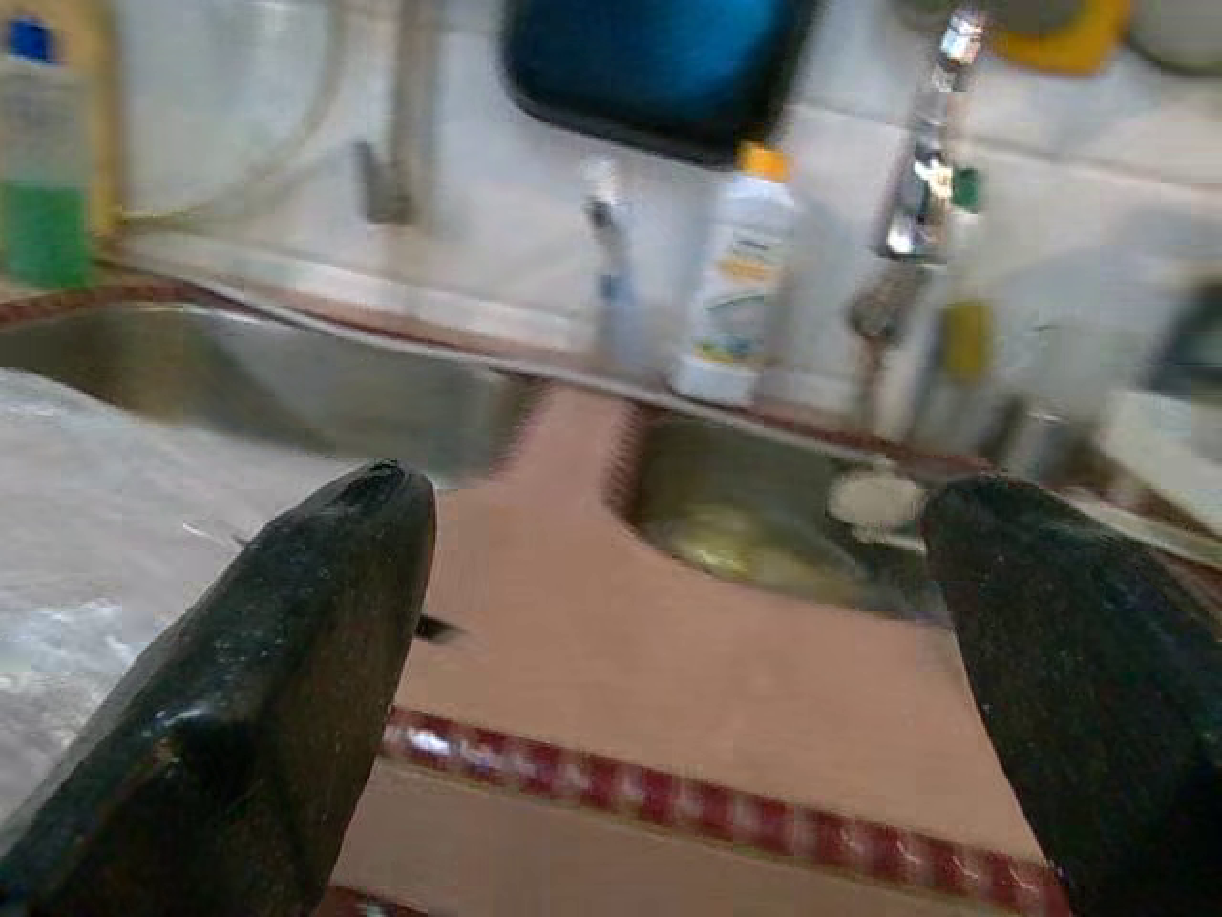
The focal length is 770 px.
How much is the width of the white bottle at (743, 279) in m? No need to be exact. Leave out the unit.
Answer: 0.07
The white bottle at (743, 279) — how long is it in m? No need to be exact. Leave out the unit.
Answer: 0.22
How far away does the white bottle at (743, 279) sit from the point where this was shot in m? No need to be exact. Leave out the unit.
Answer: 0.66
